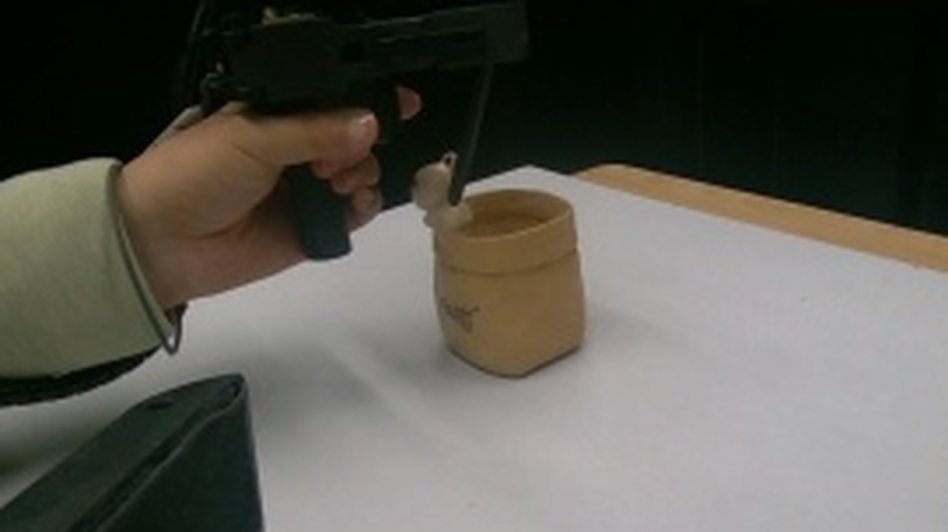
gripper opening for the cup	7.4 centimeters.
